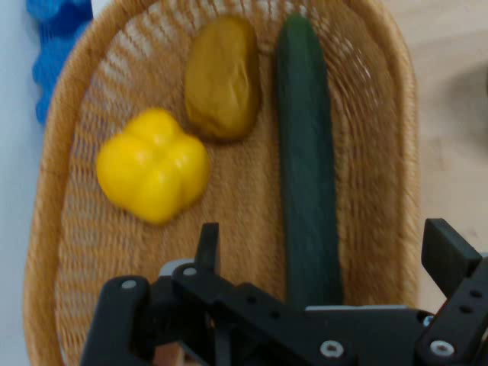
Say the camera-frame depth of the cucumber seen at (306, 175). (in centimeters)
30.4 cm
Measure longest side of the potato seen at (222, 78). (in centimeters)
9.6 cm
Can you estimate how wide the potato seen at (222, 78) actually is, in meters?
0.057 m
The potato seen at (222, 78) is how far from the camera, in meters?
0.337 m
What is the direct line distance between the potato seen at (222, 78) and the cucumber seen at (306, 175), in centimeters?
9.7 cm
